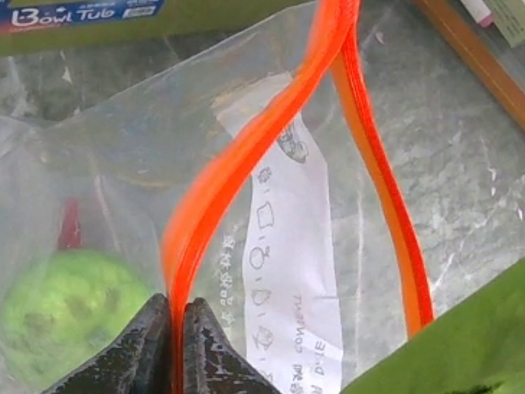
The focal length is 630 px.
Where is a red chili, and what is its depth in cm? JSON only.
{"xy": [68, 225], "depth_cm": 38.3}
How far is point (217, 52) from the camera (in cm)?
44.3
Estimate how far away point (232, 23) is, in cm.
43.7
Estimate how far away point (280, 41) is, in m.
0.445
